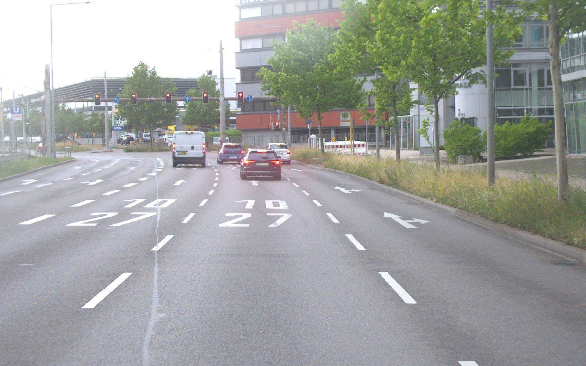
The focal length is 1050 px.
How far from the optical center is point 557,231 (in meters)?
18.3

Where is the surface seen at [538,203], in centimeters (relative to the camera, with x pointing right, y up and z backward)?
(494, -48, -2088)

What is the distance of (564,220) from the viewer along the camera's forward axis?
18531 millimetres

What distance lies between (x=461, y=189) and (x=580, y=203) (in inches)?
398

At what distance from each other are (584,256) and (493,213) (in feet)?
22.6

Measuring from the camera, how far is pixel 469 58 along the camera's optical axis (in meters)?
38.2

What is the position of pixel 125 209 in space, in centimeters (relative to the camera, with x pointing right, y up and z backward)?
(-411, -76, -2602)

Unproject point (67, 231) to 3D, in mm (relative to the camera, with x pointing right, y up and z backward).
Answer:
(-4296, -990, -20111)

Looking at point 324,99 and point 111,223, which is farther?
point 324,99

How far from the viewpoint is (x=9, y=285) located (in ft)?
39.8

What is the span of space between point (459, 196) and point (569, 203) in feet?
28.5

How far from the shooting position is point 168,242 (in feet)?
57.7

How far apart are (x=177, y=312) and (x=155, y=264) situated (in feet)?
14.4

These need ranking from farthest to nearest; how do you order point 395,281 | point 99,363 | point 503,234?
point 503,234, point 395,281, point 99,363

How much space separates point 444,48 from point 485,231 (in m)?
14.8

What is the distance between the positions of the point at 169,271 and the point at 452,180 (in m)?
20.0

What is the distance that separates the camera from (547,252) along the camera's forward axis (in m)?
16.7

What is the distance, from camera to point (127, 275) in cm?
1321

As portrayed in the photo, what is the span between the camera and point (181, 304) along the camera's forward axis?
10715 mm

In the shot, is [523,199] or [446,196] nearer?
[523,199]

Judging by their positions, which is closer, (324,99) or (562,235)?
(562,235)

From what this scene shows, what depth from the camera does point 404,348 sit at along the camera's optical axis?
8.40 m

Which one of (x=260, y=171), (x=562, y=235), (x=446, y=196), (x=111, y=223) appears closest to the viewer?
(x=562, y=235)
